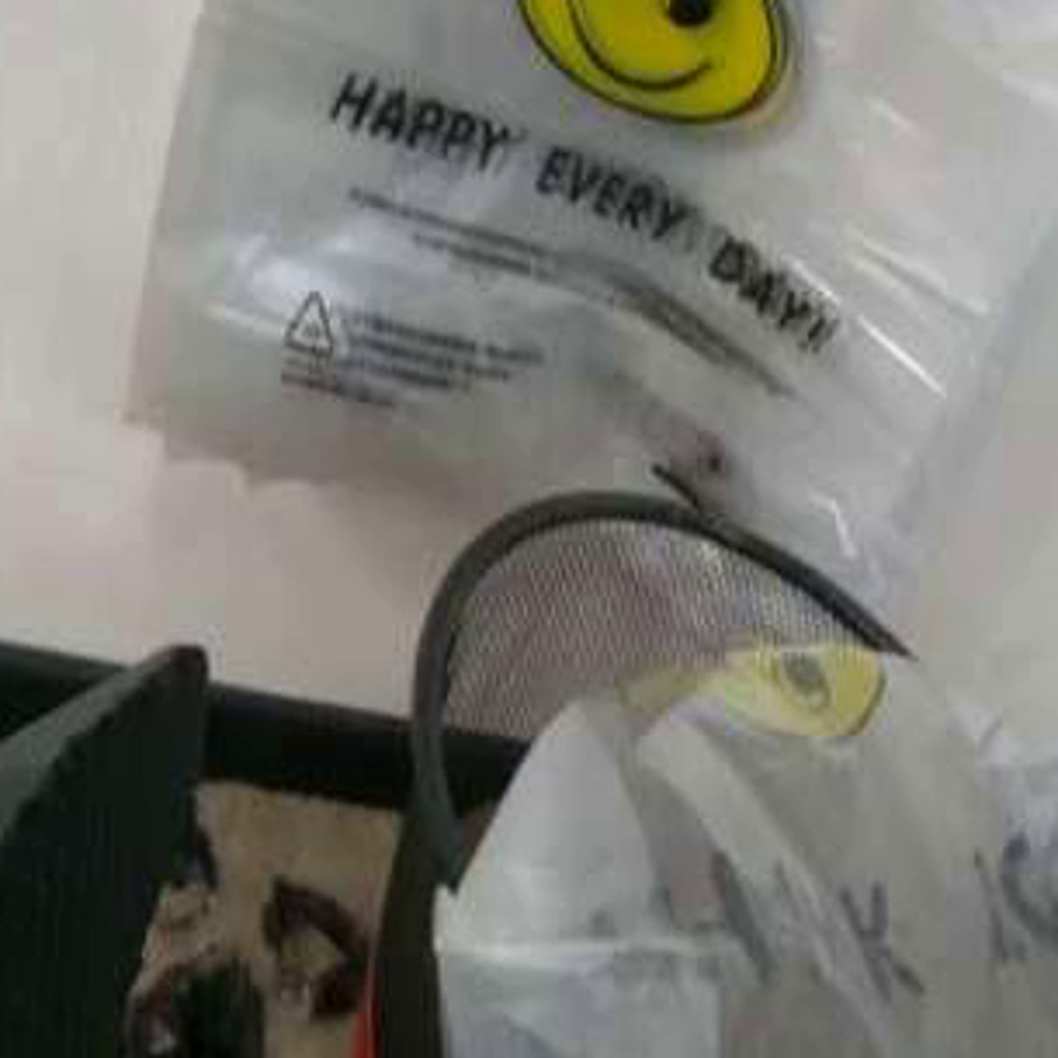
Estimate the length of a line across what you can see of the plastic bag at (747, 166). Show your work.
Real span ≈ 30.1 cm
Endpoints: (191, 61), (1053, 224)
Apparent span = √((1053 - 191)² + (224 - 61)²) = 877 px
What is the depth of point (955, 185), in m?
0.42
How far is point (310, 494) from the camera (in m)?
0.55
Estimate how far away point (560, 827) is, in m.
0.29
